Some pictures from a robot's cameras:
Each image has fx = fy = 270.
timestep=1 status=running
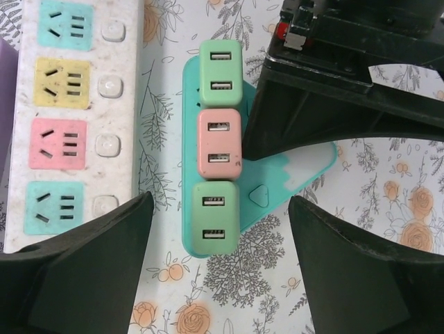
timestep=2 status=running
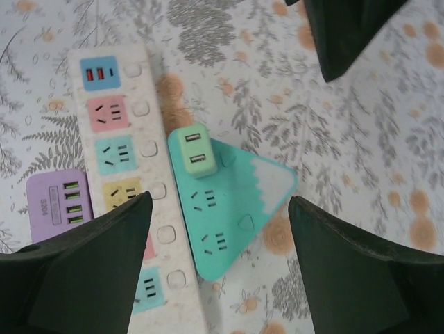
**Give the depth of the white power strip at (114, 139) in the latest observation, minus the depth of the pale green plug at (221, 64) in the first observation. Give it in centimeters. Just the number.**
10.0

